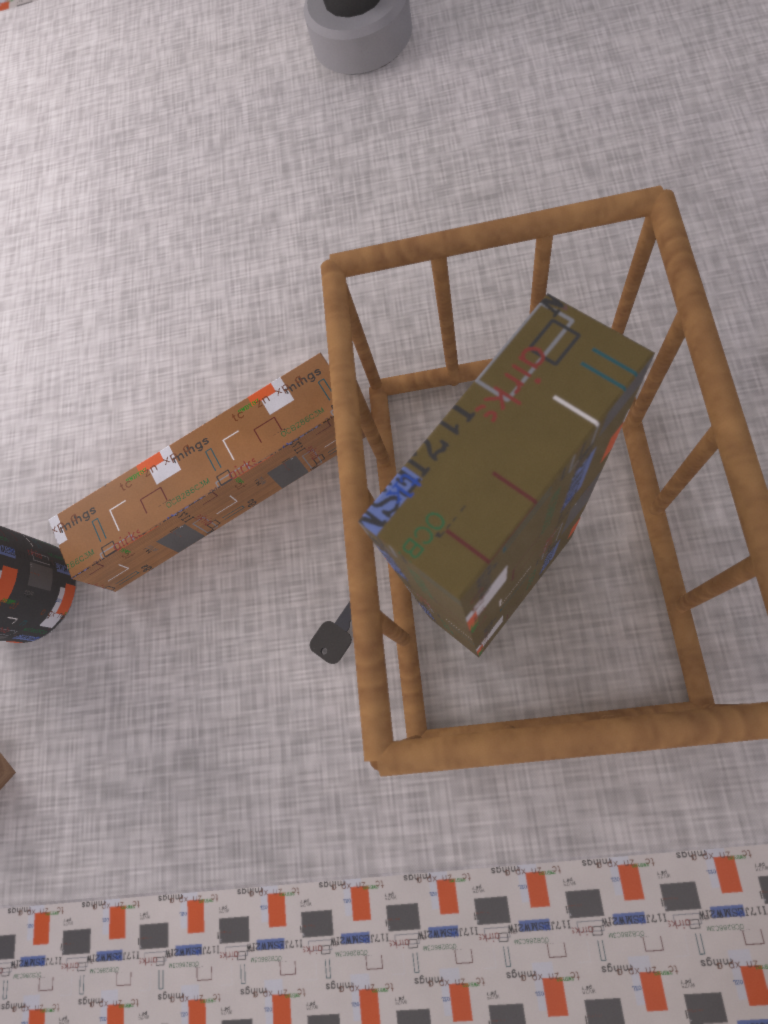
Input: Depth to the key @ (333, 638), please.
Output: The camera's distance to the key @ (333, 638) comes out to 14.5 in.
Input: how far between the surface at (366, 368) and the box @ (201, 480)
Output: The actual distance between the surface at (366, 368) and the box @ (201, 480) is close to 4.6 in.
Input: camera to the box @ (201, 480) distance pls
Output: The range from the camera to the box @ (201, 480) is 14.4 in.
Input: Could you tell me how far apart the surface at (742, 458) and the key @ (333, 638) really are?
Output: In the real scene, the surface at (742, 458) and the key @ (333, 638) are separated by 9.1 in, point to point.
